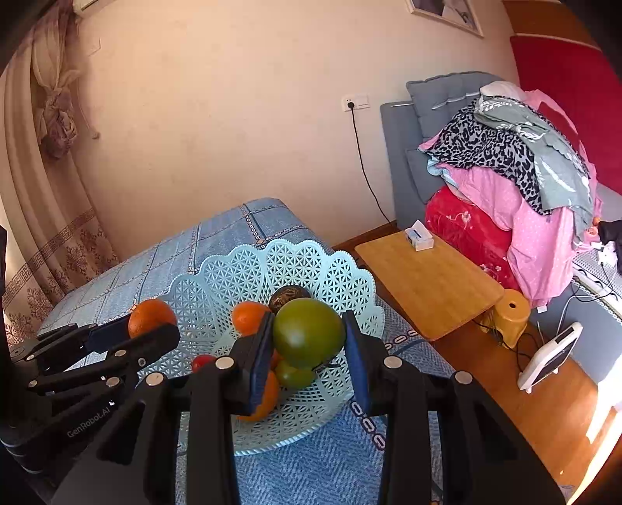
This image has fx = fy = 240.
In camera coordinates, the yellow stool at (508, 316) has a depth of 696 mm.
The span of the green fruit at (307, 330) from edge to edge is 33 mm.
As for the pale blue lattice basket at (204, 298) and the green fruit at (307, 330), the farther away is the pale blue lattice basket.
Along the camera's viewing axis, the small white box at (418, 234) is 1001 mm out.
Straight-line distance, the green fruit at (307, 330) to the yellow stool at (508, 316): 1028 mm.
